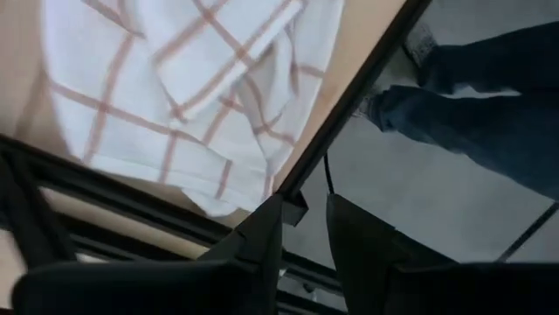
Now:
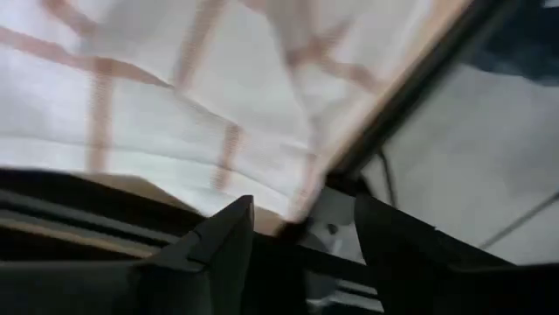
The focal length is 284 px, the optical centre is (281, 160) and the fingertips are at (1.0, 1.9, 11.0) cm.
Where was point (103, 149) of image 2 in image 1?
[167, 171]
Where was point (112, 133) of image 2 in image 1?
[172, 164]
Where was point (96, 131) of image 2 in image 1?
[165, 163]
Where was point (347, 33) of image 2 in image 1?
[279, 120]
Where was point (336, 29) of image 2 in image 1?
[274, 119]
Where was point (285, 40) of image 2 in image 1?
[253, 123]
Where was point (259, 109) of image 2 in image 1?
[241, 154]
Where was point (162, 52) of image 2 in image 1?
[200, 128]
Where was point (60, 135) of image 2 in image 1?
[151, 164]
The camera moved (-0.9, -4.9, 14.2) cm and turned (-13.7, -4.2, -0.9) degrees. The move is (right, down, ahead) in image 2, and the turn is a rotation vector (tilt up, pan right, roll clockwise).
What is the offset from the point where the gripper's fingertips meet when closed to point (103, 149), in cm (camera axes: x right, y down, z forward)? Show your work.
Same point in image 1: (167, 171)
Lens distortion: small
With the camera's turn undone = (167, 171) rotated by (13.7, 4.2, 0.9) degrees = (189, 101)
Disparity in x = 189 - 103 = 86 px
Pixels from centre = 189 - 281 = -92 px
Depth = (focal length * move right - pixels from centre * move ahead) / disparity = (284 * (-0.9) - (-92) * 14.2) / 86 = (-255.6 - (-1306.4)) / 86 = 1050.8 / 86 = 12.2 cm
Right of the camera ~ -7.8 cm
Down from the camera ~ -0.5 cm
From the fingertips = (right, down, depth) - fingertips = (-7.8, -0.5, 12.2) - (1.0, 1.9, 11.0) = (-8.8, -2.4, 1.2) cm
Between the fingers? no
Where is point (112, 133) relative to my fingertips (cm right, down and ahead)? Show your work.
Same point in image 1: (172, 164)
Lens distortion: small
With the camera's turn undone = (172, 164) rotated by (13.7, 4.2, 0.9) degrees = (193, 94)
Disparity in x = 193 - 112 = 81 px
Pixels from centre = 193 - 281 = -88 px
Depth = (focal length * move right - pixels from centre * move ahead) / disparity = (284 * (-0.9) - (-88) * 14.2) / 81 = (-255.6 - (-1249.6)) / 81 = 994 / 81 = 12.3 cm
Right of the camera = (x - centre x) * depth / focal length = (112 - 281) * 12.3 / 284 = -7.3 cm
Down from the camera = (y - centre y) * depth / focal length = (133 - 160) * 12.3 / 284 = -1.2 cm
From the fingertips = (right, down, depth) - fingertips = (-7.3, -1.2, 12.3) - (1.0, 1.9, 11.0) = (-8.3, -3.1, 1.3) cm
Between the fingers? no
